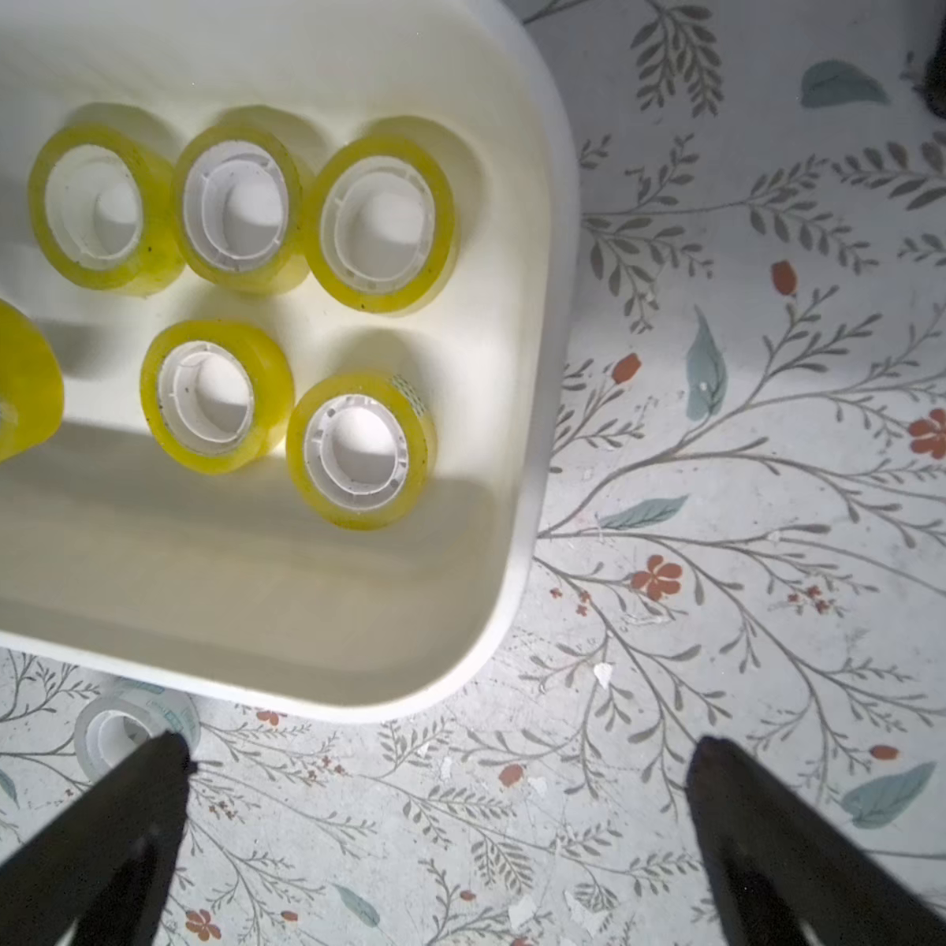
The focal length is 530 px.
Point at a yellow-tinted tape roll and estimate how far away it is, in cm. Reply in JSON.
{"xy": [91, 159], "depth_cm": 17.8}
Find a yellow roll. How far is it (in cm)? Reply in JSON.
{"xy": [217, 382], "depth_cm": 19.6}
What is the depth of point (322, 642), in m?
0.167
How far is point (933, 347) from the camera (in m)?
0.157
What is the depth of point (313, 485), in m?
0.178
